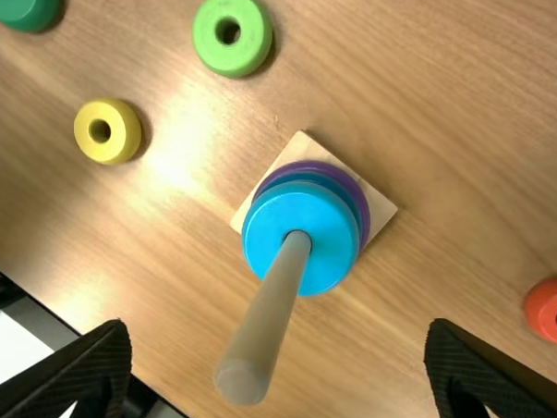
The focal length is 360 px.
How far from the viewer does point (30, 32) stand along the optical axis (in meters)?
0.272

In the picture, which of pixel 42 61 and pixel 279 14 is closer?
pixel 279 14

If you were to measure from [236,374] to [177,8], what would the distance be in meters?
0.249

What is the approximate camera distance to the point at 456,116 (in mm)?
233

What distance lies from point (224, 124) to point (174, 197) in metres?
0.070

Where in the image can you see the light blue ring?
(332,239)

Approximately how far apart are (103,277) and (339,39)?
0.267 meters

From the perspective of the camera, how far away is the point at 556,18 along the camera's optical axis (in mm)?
212

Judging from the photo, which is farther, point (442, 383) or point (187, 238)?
point (187, 238)

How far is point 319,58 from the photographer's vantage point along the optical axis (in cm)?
24.0

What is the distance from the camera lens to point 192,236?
0.933 feet

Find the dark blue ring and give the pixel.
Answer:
(318, 178)

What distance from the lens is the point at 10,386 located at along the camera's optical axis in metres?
0.061

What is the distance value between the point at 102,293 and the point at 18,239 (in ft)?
0.300

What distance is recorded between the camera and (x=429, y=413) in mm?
282

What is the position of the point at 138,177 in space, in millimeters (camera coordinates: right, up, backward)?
(-111, 25, -282)

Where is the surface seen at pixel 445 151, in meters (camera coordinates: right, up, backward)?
(0.111, 0.039, -0.239)

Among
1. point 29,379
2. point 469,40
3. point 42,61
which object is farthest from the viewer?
point 42,61

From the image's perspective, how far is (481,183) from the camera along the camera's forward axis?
239mm
